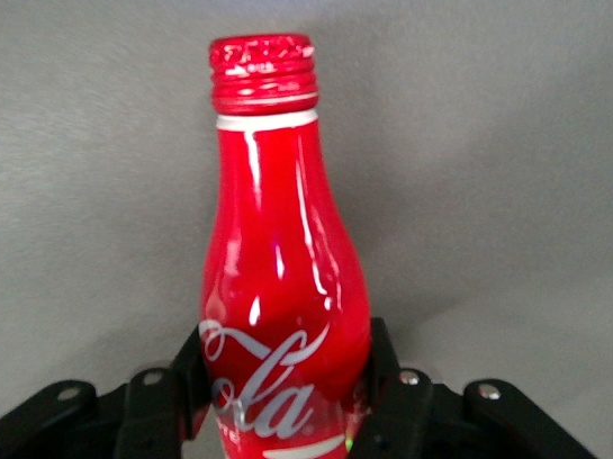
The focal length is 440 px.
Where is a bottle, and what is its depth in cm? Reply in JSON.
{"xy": [285, 304], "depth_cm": 10.3}
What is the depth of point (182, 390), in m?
0.111
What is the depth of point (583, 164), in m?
0.158
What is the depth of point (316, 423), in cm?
10.8
